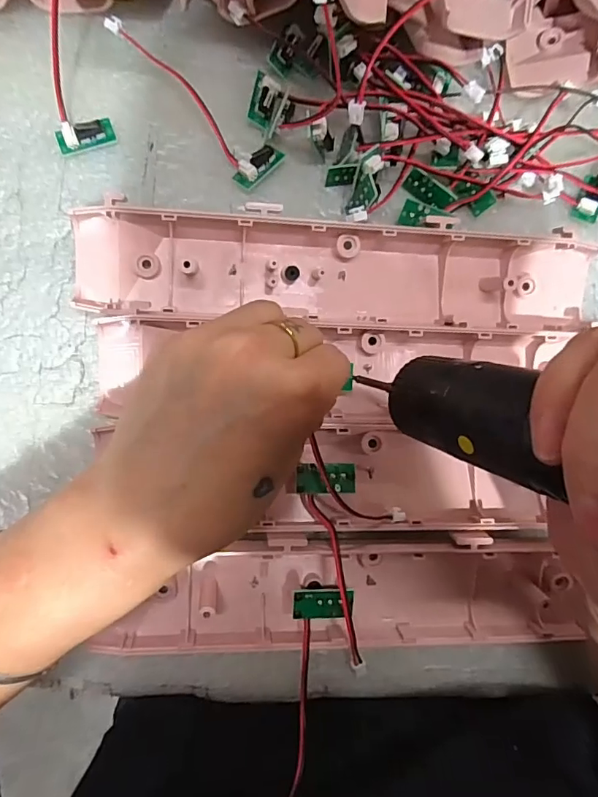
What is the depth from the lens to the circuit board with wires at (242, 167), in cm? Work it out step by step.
Edge pixels: (103, 25), (277, 167)
Physical size across the line of sight ~ 12.1 cm
Size in pixels = sqrt((277 - 103)**2 + (167 - 25)**2) = 225 px
Focal length ~ 480 px
Distance from the camera = focal length * physical size / size in pixels = 480 * 12.1 / 225 = 25.8 cm
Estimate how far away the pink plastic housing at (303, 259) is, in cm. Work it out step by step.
Edge pixels: (74, 256), (586, 289)
Physical size across the line of sight ~ 27.1 cm
Size in pixels = sqrt((586 - 74)**2 + (289 - 256)**2) = 513 px
Distance from the camera = focal length * physical size / size in pixels = 480 * 27.1 / 513 = 25.4 cm
